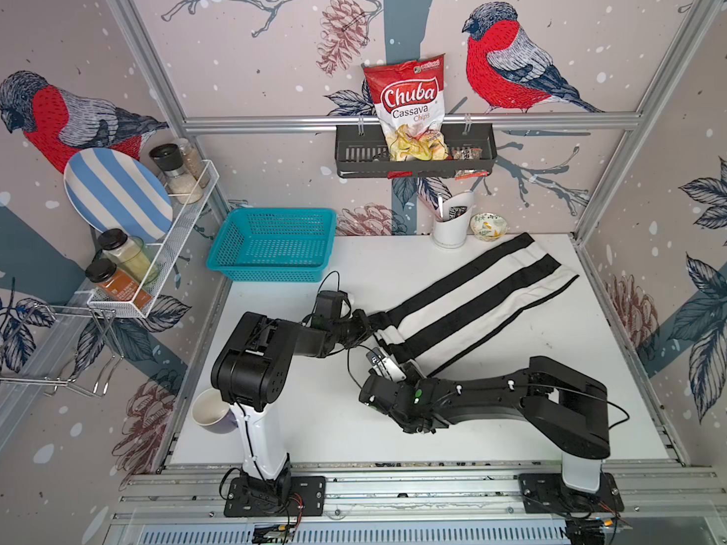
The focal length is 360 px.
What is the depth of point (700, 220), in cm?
79.2
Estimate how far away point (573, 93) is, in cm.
92.9
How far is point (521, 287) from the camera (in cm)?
106.5
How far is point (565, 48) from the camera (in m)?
0.850
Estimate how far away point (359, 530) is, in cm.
71.9
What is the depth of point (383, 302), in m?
1.067
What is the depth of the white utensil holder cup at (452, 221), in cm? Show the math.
Real size: about 18.4 cm
Edges: (446, 249), (458, 193)
Size in the image = sqrt((458 - 446)^2 + (249 - 193)^2) = 57 px
Distance from the camera = focal length * real size / size in the image = 360 * 18.4 / 57 = 116.2 cm
